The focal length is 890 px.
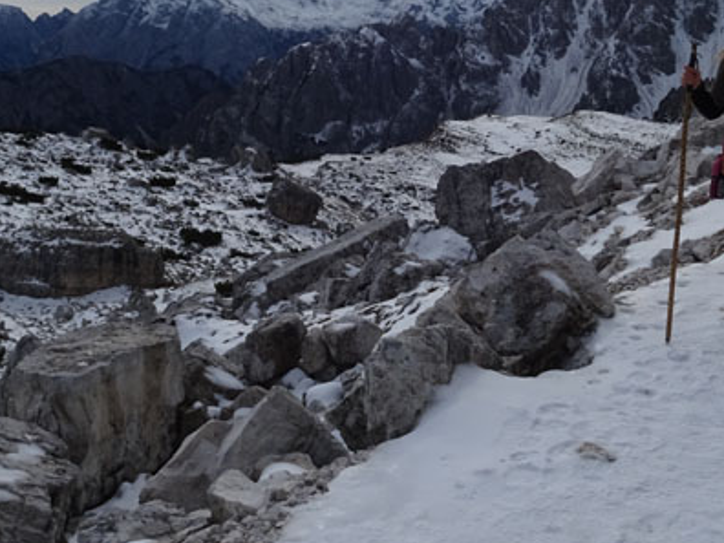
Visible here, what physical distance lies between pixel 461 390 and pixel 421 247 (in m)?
17.8

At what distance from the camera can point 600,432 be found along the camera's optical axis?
724 cm

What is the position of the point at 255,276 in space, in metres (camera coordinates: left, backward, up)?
(3.13, -26.33, -0.12)

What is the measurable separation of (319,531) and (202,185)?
119 feet

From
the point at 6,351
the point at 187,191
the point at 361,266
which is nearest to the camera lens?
the point at 6,351

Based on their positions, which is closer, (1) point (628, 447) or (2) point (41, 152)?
(1) point (628, 447)

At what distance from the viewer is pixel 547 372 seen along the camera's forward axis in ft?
29.3

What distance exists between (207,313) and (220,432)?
12598mm

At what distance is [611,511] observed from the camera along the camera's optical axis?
6.11 m

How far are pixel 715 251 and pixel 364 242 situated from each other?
15.6 metres

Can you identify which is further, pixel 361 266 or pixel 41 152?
pixel 41 152

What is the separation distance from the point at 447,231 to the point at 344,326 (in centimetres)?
1398

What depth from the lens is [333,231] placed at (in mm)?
39234

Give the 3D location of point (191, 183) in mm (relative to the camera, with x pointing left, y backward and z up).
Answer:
(7873, -41014, 4076)

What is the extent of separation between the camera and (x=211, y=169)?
148 ft

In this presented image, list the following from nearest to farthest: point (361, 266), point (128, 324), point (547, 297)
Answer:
point (547, 297)
point (128, 324)
point (361, 266)

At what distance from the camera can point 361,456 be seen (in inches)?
309

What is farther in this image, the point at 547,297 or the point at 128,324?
the point at 128,324

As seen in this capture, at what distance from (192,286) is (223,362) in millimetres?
15033

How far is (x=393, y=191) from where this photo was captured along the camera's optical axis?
54.4m

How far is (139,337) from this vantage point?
13102mm

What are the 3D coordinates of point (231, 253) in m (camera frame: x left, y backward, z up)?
(4.91, -33.75, 0.73)

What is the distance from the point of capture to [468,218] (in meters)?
29.5
